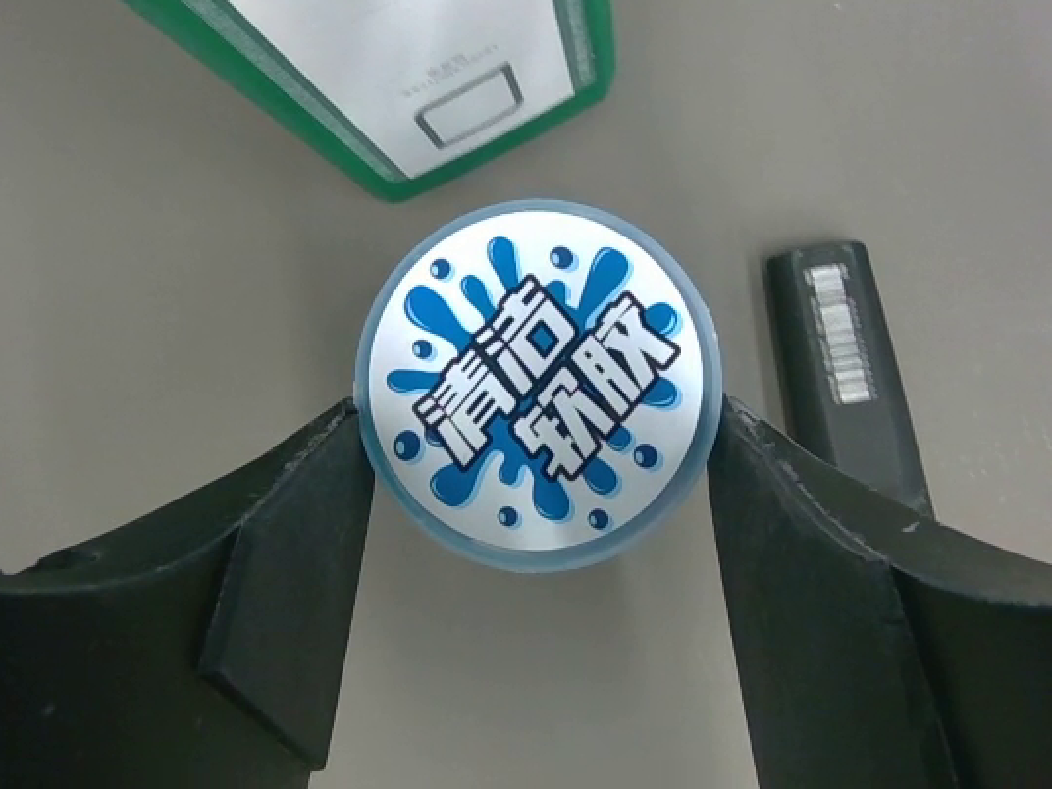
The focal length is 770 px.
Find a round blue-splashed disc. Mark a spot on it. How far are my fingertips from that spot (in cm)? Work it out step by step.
Where the fingertips would meet: pixel (538, 418), depth ≈ 14.9 cm
Round blue-splashed disc: pixel (560, 397), depth ≈ 12.9 cm
Ahead = object depth - fingertip depth = 12.9 - 14.9 = -2.0 cm
Right of the fingertips ≈ 0.3 cm
Down from the fingertips ≈ -0.6 cm
Distance = √(ahead² + right² + down²) = √((-2.0)² + 0.3² + (-0.6)²) = 2.1 cm
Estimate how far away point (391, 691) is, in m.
0.20
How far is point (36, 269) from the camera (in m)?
0.23
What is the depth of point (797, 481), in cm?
9.9
